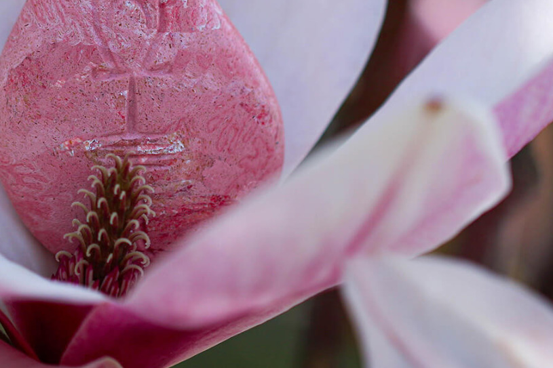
Input: Find the depth of the stamen cluster.
a) 0.290 m
b) 0.188 m
Output: b) 0.188 m
Input: How far is the surface at x=313, y=36 from where the picture was taken?
a) 0.329 m
b) 0.201 m
Output: b) 0.201 m
Input: Where along the depth axis is the pink teardrop stone pendant, counting from the camera?
a) 0.046 m
b) 0.092 m
c) 0.183 m
d) 0.366 m
Output: c) 0.183 m
Input: Please report the distance between the lens and the surface at x=254, y=169.
a) 0.120 m
b) 0.186 m
Output: b) 0.186 m
Input: Depth of the surface at x=47, y=241 from the viewer?
a) 0.193 m
b) 0.106 m
c) 0.058 m
Output: a) 0.193 m
Input: How far would I have to move to get from the pink teardrop stone pendant at x=129, y=49 to the stamen cluster at x=109, y=230 in a straight line?
Output: 0.020 m.
